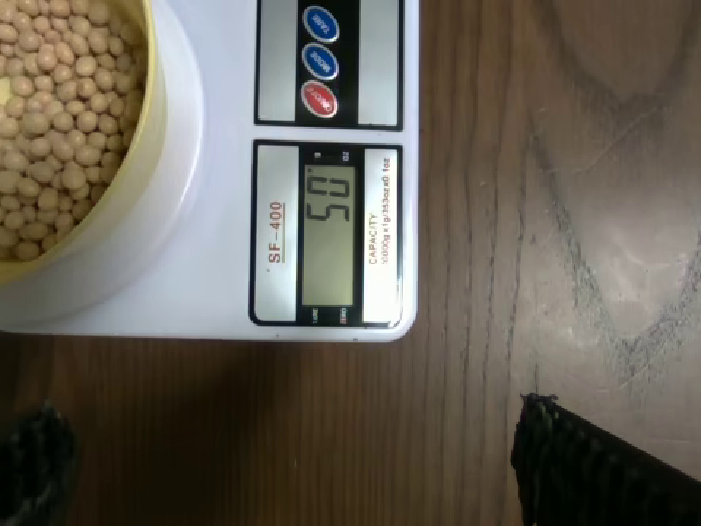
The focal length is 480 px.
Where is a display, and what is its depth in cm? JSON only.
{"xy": [329, 214], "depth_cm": 17.6}
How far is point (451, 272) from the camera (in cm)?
18.9
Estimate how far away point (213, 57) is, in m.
0.179
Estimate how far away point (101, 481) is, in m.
0.193
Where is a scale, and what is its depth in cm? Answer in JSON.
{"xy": [260, 249], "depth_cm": 17.4}
